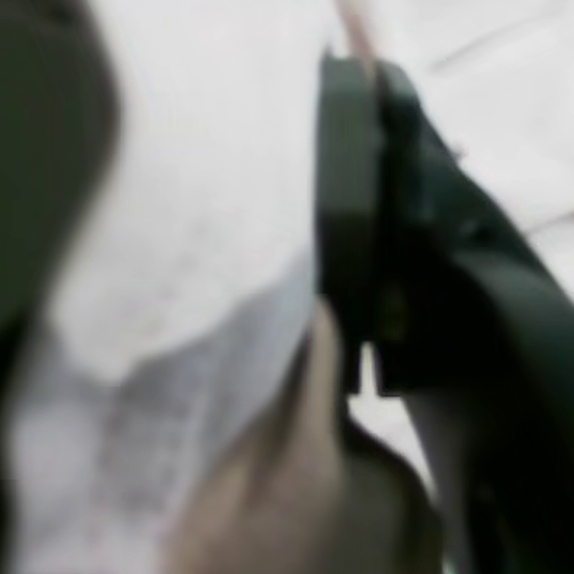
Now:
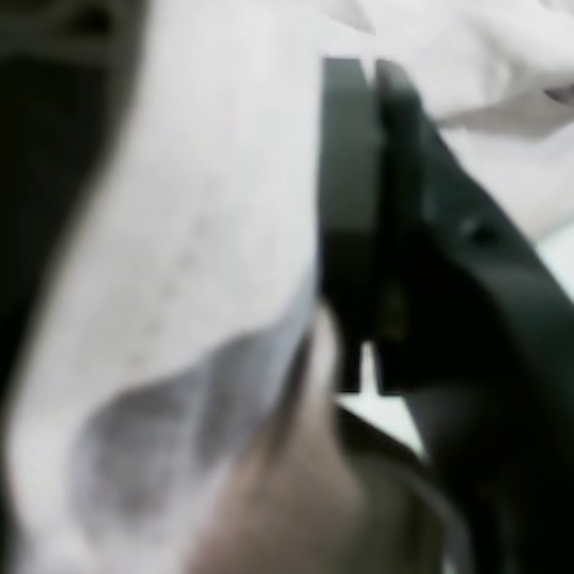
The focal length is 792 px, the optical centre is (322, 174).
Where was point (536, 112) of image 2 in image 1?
out of view
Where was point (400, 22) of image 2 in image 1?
out of view
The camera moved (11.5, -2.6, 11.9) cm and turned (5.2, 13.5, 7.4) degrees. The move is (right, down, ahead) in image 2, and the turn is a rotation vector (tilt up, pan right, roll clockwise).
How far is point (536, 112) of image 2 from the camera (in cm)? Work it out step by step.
Same point in image 1: out of view, so can't triangulate
Depth ≈ 31.9 cm
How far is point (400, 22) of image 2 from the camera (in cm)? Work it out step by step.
Same point in image 1: out of view, so can't triangulate
Depth ≈ 26.1 cm
